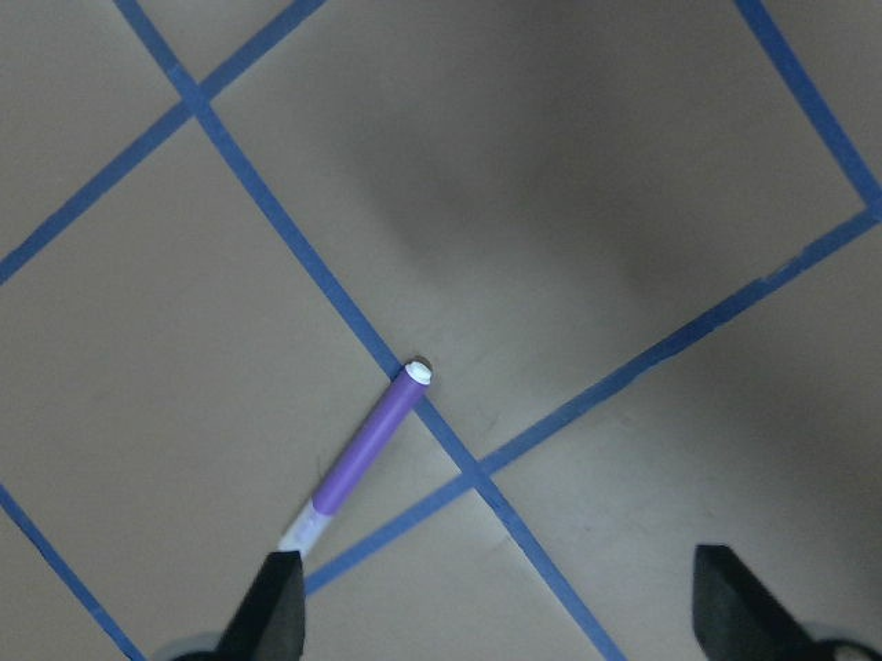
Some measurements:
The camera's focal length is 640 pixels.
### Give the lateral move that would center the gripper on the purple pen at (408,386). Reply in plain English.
Lining my fingers up with the purple pen at (408,386) takes a sideways move of 3.2 centimeters left.

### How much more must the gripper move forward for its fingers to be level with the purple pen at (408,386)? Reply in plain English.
The axial distance from the jaws to the purple pen at (408,386) is 16.8 centimeters.

